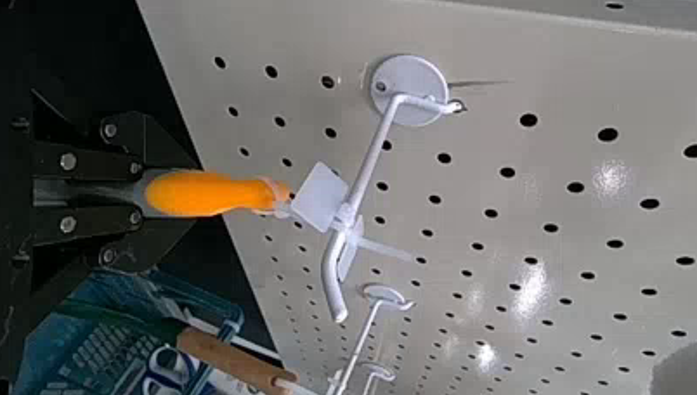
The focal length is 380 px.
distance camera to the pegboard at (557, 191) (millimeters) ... 168
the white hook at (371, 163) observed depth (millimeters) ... 131
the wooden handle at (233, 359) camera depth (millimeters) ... 257
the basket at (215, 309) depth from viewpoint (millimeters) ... 392
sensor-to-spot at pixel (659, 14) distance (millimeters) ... 120
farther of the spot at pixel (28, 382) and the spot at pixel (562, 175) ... spot at pixel (28, 382)
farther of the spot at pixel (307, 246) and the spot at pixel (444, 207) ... spot at pixel (307, 246)
